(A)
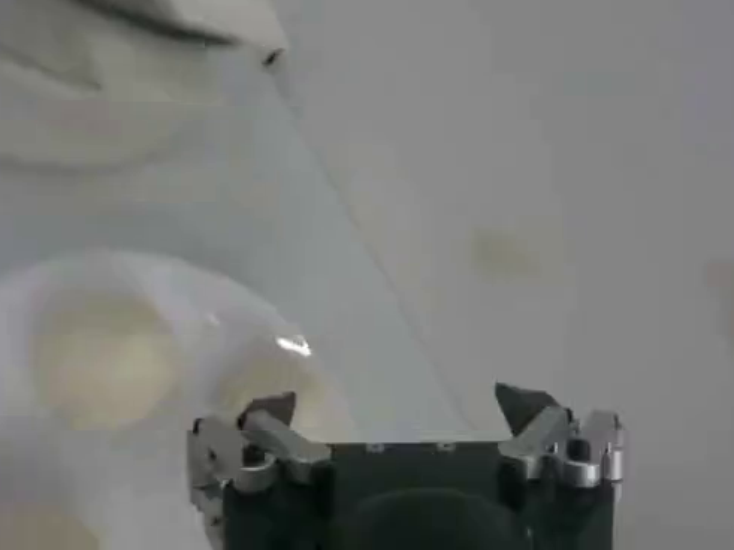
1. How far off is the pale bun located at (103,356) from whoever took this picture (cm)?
Looks like 30.7 cm.
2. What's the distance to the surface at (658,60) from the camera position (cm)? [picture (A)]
41.6 cm from the camera.
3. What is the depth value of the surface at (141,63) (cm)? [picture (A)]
Somewhere near 26.8 cm.
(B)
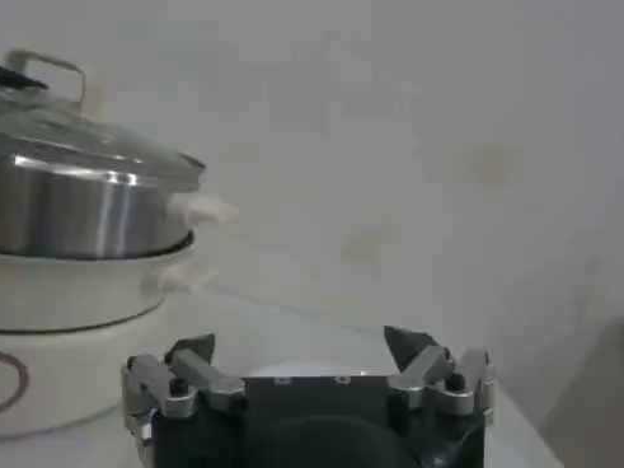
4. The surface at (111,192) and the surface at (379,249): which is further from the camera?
The surface at (379,249) is further.
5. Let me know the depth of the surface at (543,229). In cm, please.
It's 67.4 cm away.
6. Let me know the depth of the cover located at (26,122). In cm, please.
26.3 cm, roughly.
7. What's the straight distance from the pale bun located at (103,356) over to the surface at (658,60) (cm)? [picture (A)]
I get 49.3 cm.
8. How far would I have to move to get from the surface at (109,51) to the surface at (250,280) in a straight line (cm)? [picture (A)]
It comes to 22.4 cm.
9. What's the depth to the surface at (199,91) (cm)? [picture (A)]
About 30.1 cm from the camera.
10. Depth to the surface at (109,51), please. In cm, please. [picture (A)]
It's 25.7 cm away.
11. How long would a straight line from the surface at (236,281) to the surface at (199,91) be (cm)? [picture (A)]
Close to 17.5 cm.
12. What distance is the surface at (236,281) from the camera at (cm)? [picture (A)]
About 43.0 cm from the camera.
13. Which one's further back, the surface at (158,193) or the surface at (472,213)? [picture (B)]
Farther: the surface at (472,213)
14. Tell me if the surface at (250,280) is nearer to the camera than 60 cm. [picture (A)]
yep
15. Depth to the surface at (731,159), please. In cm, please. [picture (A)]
It's roughly 40.0 cm from the lens.
